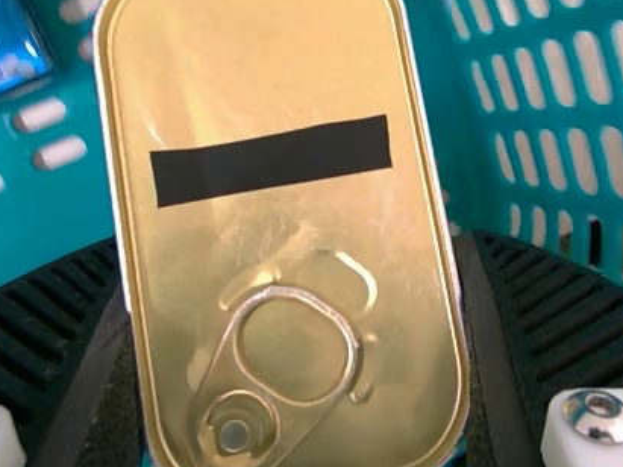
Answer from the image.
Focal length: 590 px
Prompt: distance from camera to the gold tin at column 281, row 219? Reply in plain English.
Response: Along the camera's viewing axis, the gold tin at column 281, row 219 is 10.7 cm out.

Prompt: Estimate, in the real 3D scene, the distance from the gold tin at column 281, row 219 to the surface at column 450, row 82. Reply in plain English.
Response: distance from the gold tin at column 281, row 219 to the surface at column 450, row 82 is roughly 19.6 cm

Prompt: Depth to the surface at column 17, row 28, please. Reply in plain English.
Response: Relative to the camera, the surface at column 17, row 28 sits at a depth of 23.3 cm.

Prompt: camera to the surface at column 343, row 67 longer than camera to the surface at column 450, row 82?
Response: No

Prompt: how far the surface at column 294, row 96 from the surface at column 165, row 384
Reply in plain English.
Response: The Euclidean distance from the surface at column 294, row 96 to the surface at column 165, row 384 measures 5.5 cm.

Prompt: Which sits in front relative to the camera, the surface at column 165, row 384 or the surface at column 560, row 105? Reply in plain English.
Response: Comparing how far the surface at column 165, row 384 and the surface at column 560, row 105 are from the camera, the nearer is the surface at column 165, row 384.

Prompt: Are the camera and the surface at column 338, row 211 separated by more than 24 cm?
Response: No

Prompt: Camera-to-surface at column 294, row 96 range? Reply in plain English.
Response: The estimated depth of the surface at column 294, row 96 from the camera is 10.8 cm.

